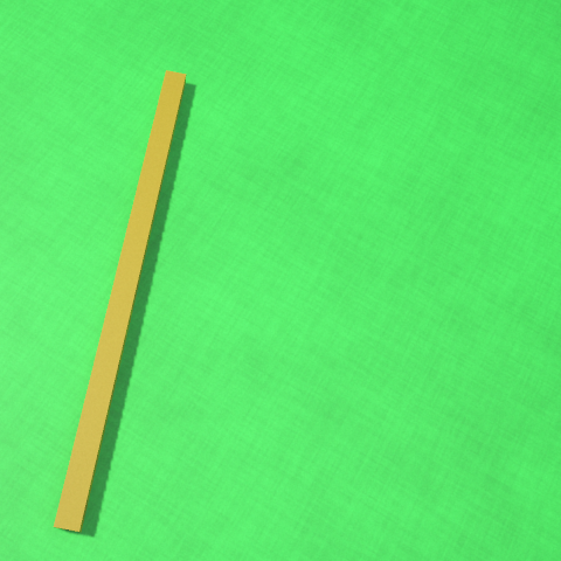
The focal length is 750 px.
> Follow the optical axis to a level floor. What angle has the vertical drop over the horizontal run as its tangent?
About 67°
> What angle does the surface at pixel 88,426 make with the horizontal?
About 0°
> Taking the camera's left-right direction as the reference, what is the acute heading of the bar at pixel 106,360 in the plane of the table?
About 82°
